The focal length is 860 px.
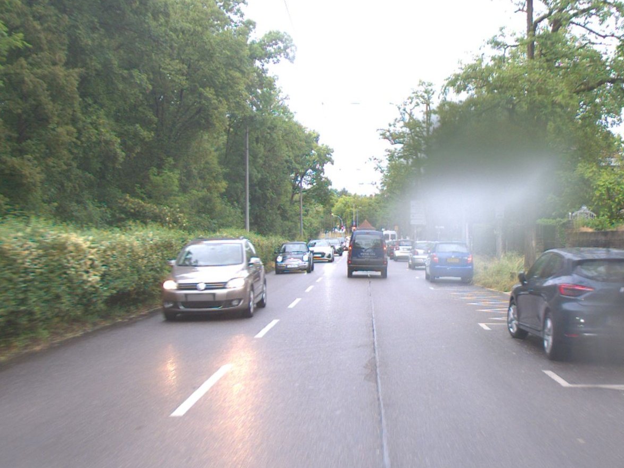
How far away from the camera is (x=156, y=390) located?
355 inches

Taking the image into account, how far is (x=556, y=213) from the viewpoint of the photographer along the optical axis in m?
41.2

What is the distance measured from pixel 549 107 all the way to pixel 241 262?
9.67 meters

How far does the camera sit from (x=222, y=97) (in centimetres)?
5279

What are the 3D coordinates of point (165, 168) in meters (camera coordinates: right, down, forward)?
(-8.45, -3.63, 50.90)

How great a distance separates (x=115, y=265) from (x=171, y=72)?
33301 millimetres

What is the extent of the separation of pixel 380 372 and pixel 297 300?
1195cm

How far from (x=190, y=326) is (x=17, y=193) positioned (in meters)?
18.9

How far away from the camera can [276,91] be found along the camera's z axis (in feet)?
259

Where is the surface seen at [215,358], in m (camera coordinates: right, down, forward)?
(-1.24, 1.54, 11.37)

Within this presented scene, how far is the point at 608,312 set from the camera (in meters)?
10.6

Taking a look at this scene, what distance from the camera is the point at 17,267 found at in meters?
12.1

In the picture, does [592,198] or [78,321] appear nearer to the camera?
[78,321]

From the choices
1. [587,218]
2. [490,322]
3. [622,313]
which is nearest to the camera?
[622,313]

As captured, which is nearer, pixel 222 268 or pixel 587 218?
pixel 222 268

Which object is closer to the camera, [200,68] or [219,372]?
[219,372]

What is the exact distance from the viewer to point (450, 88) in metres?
24.4

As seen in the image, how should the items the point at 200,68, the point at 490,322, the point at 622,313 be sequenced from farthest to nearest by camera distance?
the point at 200,68, the point at 490,322, the point at 622,313

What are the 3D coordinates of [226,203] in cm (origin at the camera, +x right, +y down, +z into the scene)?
(-724, -252, 7443)

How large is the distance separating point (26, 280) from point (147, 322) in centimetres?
478

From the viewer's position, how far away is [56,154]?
32866 millimetres

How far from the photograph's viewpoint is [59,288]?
13917 millimetres

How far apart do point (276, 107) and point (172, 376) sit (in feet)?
230
